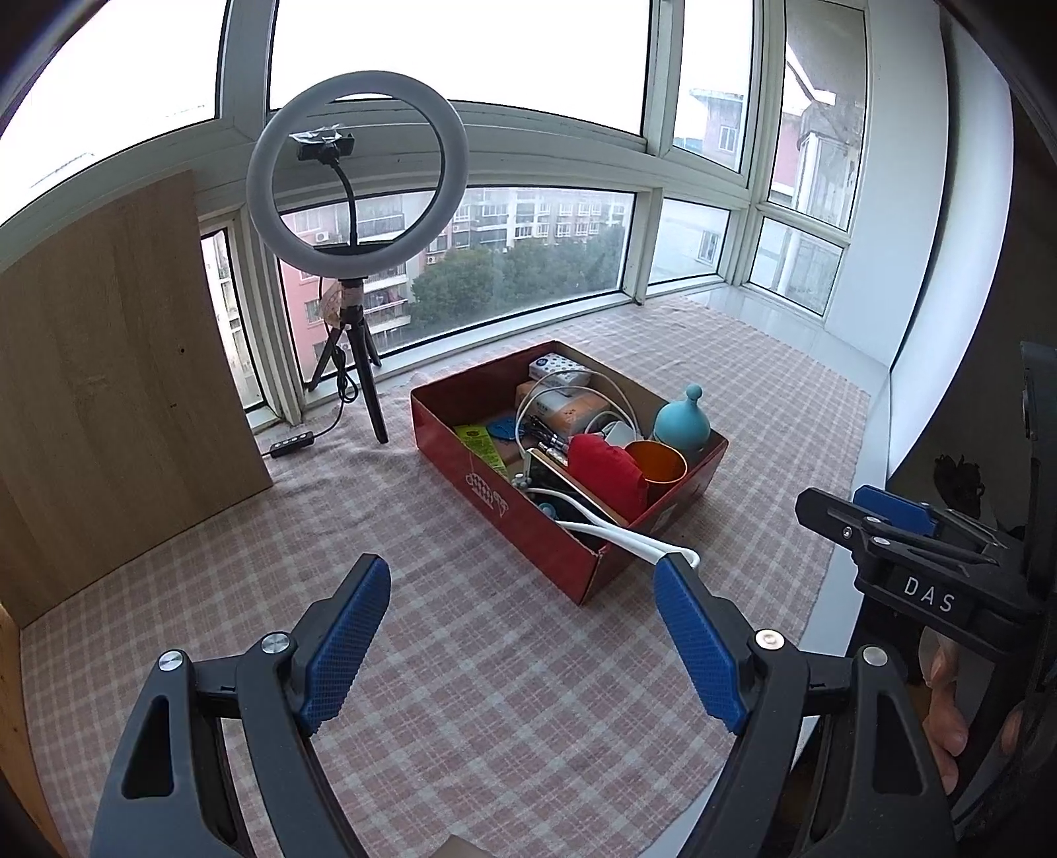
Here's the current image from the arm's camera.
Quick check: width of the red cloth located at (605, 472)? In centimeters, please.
5.4 centimeters
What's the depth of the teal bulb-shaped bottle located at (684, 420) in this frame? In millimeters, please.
414 millimeters
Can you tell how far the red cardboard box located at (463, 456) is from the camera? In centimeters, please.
42.3 centimeters
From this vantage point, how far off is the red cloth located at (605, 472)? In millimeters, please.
375 millimeters
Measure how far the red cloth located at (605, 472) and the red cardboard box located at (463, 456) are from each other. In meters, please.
0.149 meters
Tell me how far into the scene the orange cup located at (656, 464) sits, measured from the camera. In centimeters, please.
43.9 centimeters
